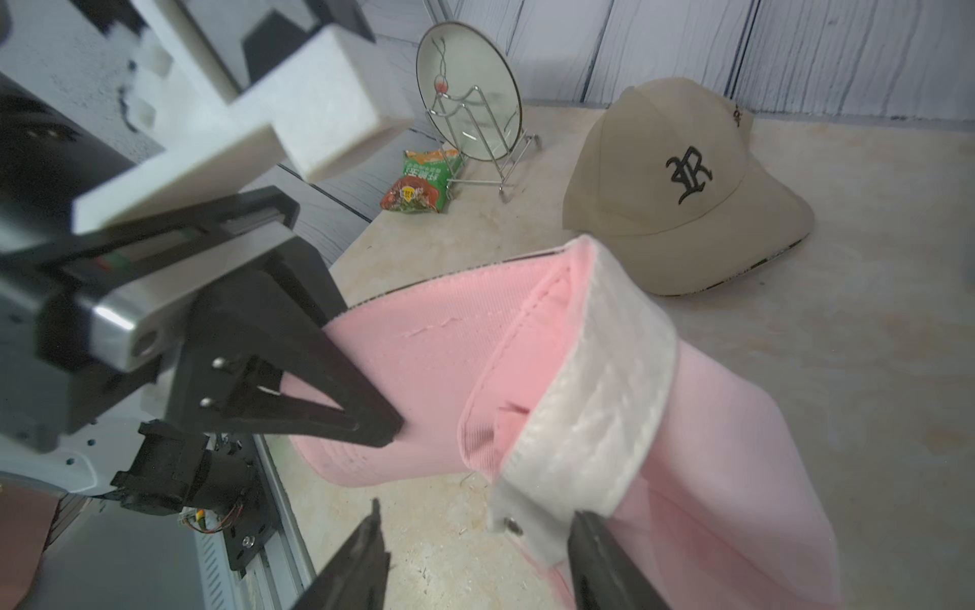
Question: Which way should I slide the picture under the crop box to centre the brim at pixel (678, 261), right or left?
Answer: left

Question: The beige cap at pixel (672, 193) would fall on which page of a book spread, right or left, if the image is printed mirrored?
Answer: left

